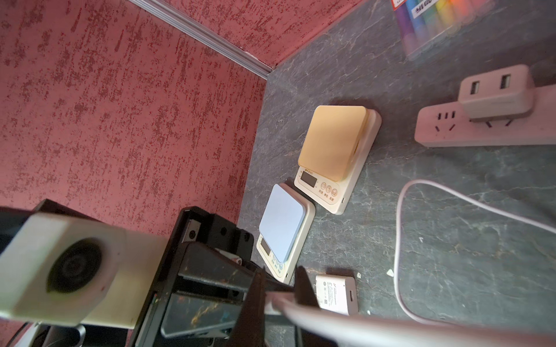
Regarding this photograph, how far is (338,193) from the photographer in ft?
1.112

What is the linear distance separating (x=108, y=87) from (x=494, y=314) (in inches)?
31.97

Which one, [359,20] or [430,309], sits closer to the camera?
[430,309]

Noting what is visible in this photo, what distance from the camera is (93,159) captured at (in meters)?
0.513

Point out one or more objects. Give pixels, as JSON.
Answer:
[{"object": "white cable", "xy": [346, 321]}]

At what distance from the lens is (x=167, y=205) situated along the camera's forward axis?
2.009 feet

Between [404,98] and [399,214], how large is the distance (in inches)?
6.47

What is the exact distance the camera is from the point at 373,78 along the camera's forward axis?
0.351 metres

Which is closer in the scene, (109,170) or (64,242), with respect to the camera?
(64,242)

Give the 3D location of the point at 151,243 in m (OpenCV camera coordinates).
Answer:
(-0.082, 0.046, 0.130)

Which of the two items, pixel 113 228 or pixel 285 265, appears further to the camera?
pixel 285 265

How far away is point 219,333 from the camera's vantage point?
0.107m

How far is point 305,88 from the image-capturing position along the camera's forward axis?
52.2 cm

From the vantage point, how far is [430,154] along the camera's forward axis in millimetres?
256

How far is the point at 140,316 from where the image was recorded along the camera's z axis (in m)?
0.120

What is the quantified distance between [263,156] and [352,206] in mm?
356

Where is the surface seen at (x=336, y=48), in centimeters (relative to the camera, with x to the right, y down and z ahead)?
(14.5, -26.3, 45.1)

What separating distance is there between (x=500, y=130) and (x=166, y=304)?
0.313 meters
